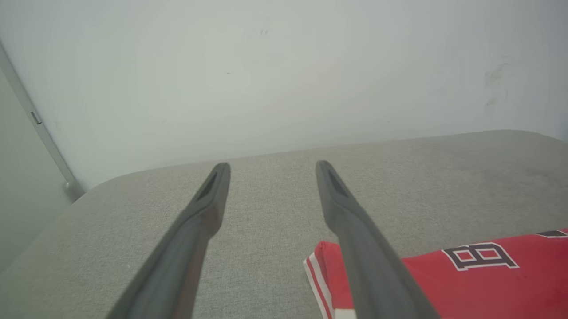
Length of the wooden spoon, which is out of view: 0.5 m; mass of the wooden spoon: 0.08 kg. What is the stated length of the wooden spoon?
0.5 m

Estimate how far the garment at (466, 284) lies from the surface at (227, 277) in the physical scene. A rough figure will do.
24 cm

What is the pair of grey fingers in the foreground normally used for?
They are normally used for grasping and holding objects.

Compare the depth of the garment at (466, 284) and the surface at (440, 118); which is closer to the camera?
The garment at (466, 284)

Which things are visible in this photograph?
The photograph shows two gripper fingers, a red fabric item with white stripes and dark-outlined lettering, a grey surface and a pale wall.

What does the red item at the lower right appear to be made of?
Fabric

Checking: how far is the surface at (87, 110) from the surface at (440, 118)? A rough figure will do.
111 cm

